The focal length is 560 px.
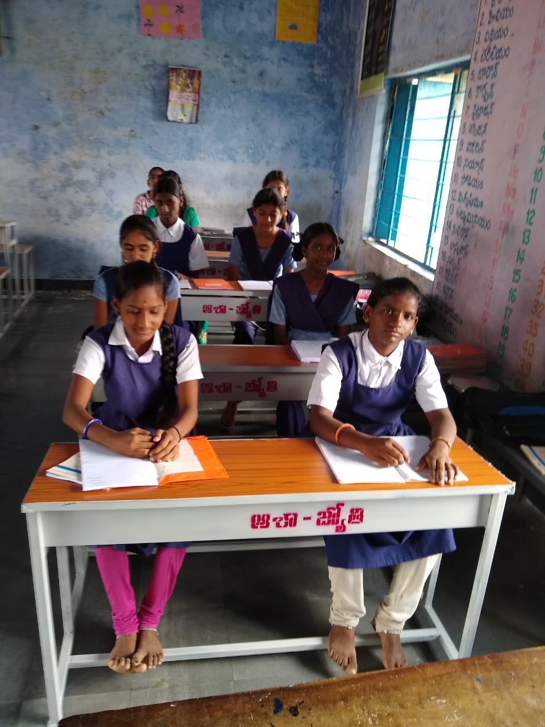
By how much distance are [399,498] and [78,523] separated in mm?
759

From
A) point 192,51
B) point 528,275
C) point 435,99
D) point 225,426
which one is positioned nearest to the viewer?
point 528,275

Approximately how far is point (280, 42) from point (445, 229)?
313 centimetres

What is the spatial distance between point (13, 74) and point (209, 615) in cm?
532

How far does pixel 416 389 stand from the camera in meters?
1.74

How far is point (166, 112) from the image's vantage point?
550 cm

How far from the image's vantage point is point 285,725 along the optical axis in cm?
73

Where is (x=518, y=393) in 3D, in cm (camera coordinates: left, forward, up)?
(-105, 241, -13)

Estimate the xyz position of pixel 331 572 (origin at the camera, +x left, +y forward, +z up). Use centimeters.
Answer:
(-17, 163, -60)

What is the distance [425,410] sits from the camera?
1.71 meters

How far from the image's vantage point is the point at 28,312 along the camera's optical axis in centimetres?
510

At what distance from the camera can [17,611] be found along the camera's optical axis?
1770 mm

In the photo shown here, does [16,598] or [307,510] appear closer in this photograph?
[307,510]

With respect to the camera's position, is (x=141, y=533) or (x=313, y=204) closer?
(x=141, y=533)

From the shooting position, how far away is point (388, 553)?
5.14 feet

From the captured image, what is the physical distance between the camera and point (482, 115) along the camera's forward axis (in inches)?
121

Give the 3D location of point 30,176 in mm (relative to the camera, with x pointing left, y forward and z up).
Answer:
(2376, 5512, 1830)

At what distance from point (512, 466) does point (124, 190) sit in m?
4.78

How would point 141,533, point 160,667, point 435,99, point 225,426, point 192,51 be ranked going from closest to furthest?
point 141,533, point 160,667, point 225,426, point 435,99, point 192,51

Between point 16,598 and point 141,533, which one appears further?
point 16,598

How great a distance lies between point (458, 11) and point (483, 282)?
1.70 metres

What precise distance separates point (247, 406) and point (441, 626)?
1844mm

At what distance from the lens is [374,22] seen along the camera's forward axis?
4.82 meters
